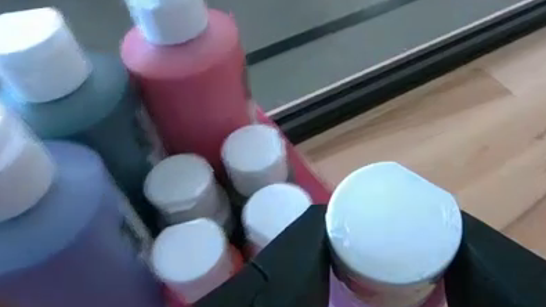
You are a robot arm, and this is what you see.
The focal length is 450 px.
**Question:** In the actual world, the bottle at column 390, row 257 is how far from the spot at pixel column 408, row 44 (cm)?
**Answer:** 172.7

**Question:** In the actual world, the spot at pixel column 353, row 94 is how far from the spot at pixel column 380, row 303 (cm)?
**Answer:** 25.7

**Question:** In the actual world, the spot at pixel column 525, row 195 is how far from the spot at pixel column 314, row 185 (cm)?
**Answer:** 15.5

